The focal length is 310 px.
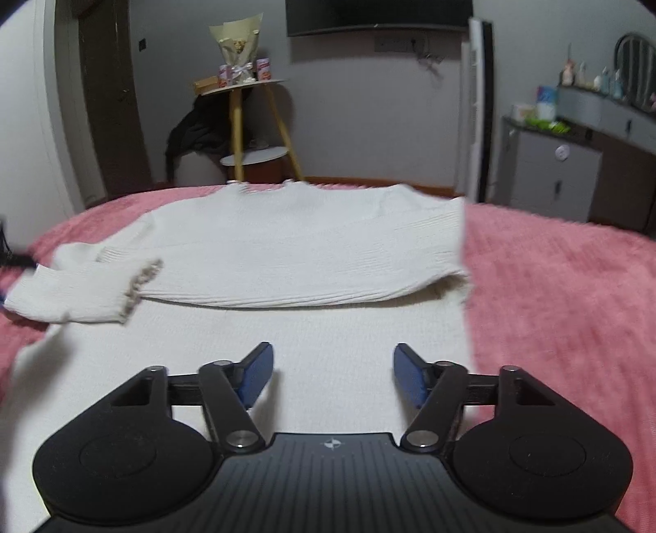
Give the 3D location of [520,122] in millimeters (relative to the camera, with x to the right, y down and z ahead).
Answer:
(811, -675, 1003)

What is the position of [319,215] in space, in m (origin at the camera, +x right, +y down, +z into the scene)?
(-0.014, -0.068, 0.323)

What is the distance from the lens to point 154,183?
86.12 inches

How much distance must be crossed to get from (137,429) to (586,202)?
4.796 ft

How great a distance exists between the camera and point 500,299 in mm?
202

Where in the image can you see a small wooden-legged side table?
(237, 124)

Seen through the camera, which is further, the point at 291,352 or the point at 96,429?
the point at 291,352

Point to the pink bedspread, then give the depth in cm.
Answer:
[566, 295], 19.6 cm

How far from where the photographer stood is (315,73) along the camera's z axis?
56.46 inches

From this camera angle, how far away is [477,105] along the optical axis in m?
1.052

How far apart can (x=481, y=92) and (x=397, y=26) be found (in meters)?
0.535

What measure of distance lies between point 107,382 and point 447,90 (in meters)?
1.704

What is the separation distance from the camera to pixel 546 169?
937 millimetres

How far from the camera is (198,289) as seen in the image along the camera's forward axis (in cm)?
22.7

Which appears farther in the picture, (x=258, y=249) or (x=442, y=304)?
(x=258, y=249)

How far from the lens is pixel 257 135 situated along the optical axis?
1702 mm

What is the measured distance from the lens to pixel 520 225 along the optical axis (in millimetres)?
298

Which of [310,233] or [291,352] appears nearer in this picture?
[291,352]

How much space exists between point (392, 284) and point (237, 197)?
0.858 feet
